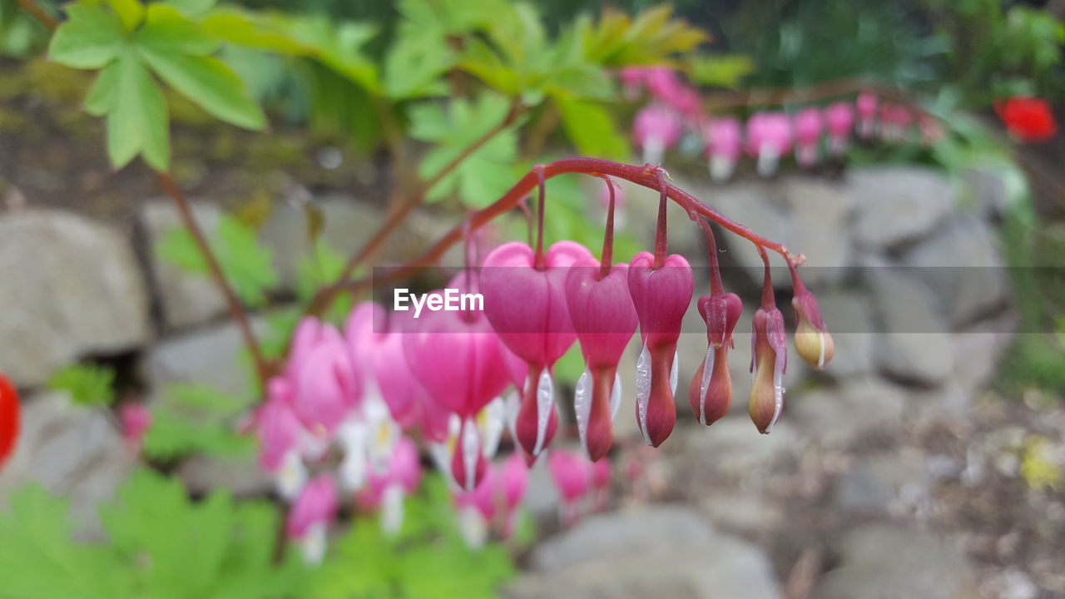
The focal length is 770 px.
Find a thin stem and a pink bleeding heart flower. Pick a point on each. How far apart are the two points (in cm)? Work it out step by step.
Thin stem: pixel (554, 170), depth ≈ 11.1 cm
Pink bleeding heart flower: pixel (532, 324), depth ≈ 10.6 cm
Difference across the image ≈ 2.2 cm
Depth difference = 11.1 − 10.6 = 0.5 cm
Total distance = √(difference across the image² + depth difference²) = √(2.2² + 0.5²) = 2.3 cm
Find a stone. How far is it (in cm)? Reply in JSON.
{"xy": [787, 224], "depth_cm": 62.8}
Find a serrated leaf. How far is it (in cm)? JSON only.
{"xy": [205, 83], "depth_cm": 15.1}
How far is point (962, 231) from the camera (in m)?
0.738
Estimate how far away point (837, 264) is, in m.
0.657
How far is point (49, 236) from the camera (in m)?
0.316
